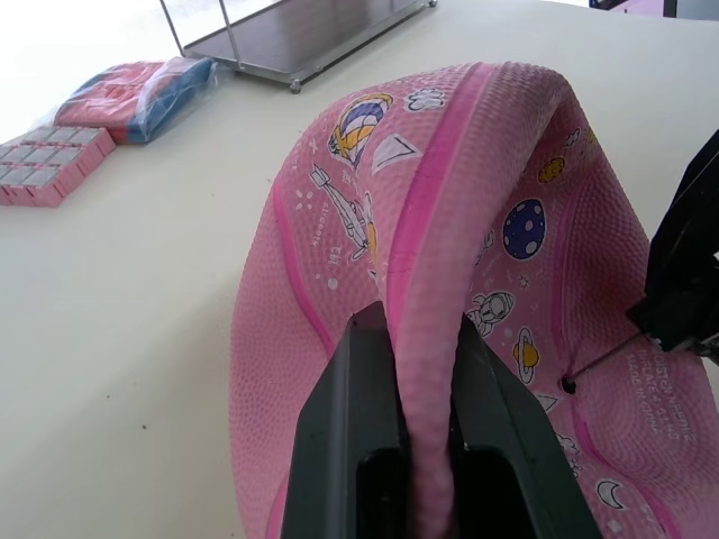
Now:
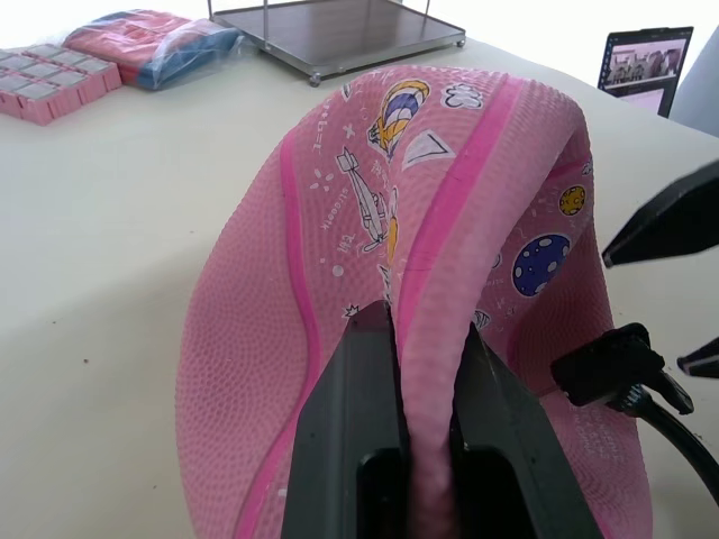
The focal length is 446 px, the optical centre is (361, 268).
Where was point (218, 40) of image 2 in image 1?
[193, 76]
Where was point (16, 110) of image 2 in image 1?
[28, 200]
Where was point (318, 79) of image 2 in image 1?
[298, 85]
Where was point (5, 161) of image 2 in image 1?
[30, 251]
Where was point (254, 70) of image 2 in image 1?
[235, 93]
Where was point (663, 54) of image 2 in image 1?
out of view
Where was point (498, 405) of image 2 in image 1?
on the gripper
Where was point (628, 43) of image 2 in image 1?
out of view
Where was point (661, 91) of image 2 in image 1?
out of view
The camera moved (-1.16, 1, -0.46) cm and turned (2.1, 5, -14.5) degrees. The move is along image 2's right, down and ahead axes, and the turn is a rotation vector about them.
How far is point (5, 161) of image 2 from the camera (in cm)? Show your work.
Match in image 1: (30, 251)
Lens distortion: small
Without the rotation = (30, 251) rotated by (-2.1, -5, 14.5) degrees = (-18, 174)
Shift in x = -18 - 5 = -23 px
Pixels from centre = -18 - 361 = -379 px
Depth = (focal length · move right - pixels from centre · move ahead) / shift = (446 · (-1.16) - (-379) · (-0.46)) / (-23) = (-517.36 - 174.34) / (-23) = -691.7 / (-23) = 30.1 cm
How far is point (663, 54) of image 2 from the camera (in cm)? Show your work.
Match in image 1: out of view, so can't triangulate
Depth by eye ≈ 82.1 cm
